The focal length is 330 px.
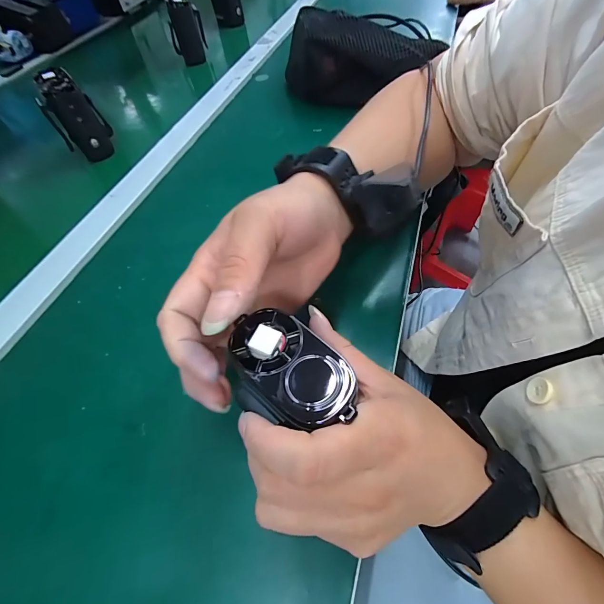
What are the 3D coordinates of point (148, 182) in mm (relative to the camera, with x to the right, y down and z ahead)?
(-177, -138, 396)

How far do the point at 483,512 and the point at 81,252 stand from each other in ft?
1.26

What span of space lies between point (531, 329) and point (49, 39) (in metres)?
1.02

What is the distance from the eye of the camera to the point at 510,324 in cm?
20.0

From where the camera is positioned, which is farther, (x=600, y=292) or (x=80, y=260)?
(x=80, y=260)

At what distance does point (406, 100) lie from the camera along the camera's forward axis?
0.28m

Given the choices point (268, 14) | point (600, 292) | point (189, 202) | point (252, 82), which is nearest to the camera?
point (600, 292)

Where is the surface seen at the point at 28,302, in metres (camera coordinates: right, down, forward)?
(-0.242, 0.001, 0.304)

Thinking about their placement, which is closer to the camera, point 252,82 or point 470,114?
point 470,114

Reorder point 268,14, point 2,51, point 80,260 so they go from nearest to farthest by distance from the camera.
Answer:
point 80,260
point 2,51
point 268,14

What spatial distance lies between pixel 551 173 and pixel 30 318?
41.5 cm

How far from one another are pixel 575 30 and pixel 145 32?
0.98 m

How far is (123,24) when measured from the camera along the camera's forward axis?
2.677 ft

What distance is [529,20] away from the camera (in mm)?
212

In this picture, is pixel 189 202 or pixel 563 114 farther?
pixel 189 202

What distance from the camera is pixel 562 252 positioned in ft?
0.56

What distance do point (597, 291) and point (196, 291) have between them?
20.2 centimetres

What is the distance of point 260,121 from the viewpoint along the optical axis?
0.45m

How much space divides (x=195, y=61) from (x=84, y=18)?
349mm

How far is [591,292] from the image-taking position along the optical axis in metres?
0.16

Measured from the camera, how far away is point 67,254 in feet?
1.10

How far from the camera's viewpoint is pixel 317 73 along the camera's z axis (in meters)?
0.44

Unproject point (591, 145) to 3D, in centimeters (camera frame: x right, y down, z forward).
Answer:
(15.0, -8.1, 16.8)
